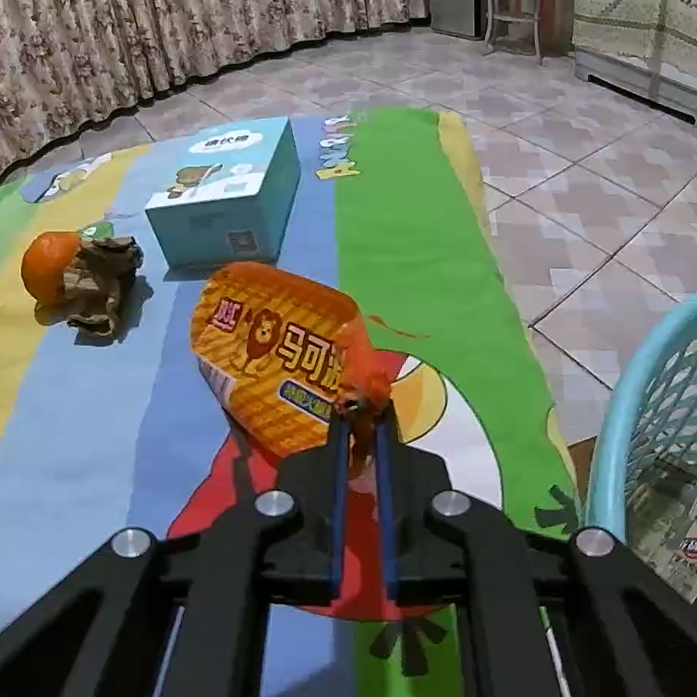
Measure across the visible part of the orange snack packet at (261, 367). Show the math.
Actual size ≈ 6.3 cm
Edges: (245, 429), (286, 272)
Apparent size = sqrt((286 - 245)^2 + (429 - 272)^2) = 162 px
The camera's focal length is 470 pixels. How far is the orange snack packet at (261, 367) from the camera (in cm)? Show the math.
Depth = focal length * actual size / apparent size = 470 * 6.3 / 162 = 18.3 cm
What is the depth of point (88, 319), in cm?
23.5
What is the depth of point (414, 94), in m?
1.737
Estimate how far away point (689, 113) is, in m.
1.434
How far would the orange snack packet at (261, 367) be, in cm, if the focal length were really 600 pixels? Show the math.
Depth = focal length * actual size / apparent size = 600 * 6.3 / 162 = 23.3 cm
